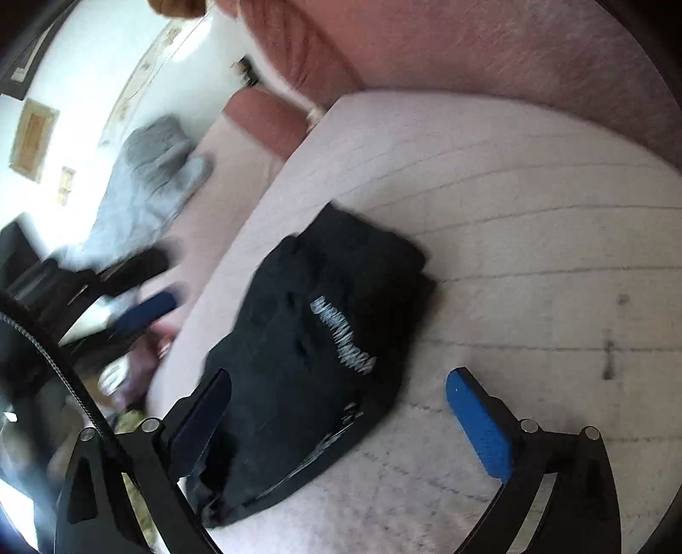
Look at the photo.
Q1. I need to know if the grey garment near (149, 188) is closer than 30 inches to the camera.
(a) No
(b) Yes
A1. (b) Yes

Q2. Checking: how far is the point at (270, 500) from my camera right now?
(a) 6.8 inches
(b) 13.0 inches
(c) 3.6 inches
(d) 1.9 inches
A2. (a) 6.8 inches

Q3. Estimate how far from the lens the point at (364, 118) is.
(a) 27.8 inches
(b) 13.4 inches
(c) 6.5 inches
(d) 3.1 inches
A3. (b) 13.4 inches

Q4. Check whether the distance from the camera to the point at (119, 231) exceeds 40 inches.
(a) No
(b) Yes
A4. (a) No

